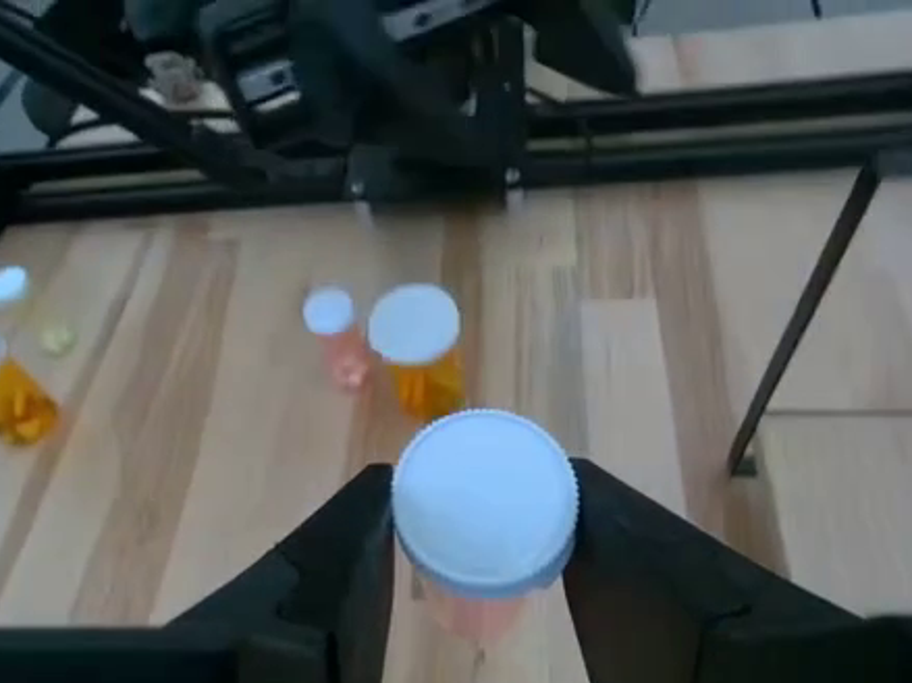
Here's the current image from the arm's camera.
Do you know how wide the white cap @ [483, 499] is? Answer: 2.5 cm
